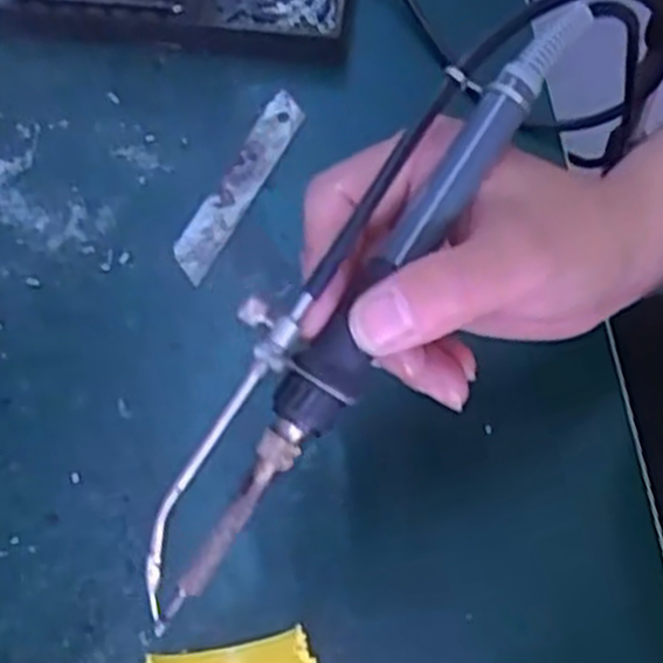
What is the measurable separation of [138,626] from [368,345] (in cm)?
13.9

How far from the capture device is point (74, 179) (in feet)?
1.34

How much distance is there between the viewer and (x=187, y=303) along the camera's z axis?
1.249ft

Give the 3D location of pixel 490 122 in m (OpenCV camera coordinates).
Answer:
(0.046, -0.060, 0.265)

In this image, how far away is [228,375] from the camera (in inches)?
14.46

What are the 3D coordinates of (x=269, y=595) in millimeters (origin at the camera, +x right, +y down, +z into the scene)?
(-20, 91, 323)

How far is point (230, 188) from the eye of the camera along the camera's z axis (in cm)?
40.3

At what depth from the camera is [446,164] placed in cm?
26.9

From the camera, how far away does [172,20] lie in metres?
0.43

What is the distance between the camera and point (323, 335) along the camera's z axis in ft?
0.87

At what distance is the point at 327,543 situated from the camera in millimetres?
332

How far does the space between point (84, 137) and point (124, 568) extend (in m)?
0.19

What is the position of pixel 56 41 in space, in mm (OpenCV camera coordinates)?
(-122, -131, 439)

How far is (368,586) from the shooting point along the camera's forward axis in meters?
0.33

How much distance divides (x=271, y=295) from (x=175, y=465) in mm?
80
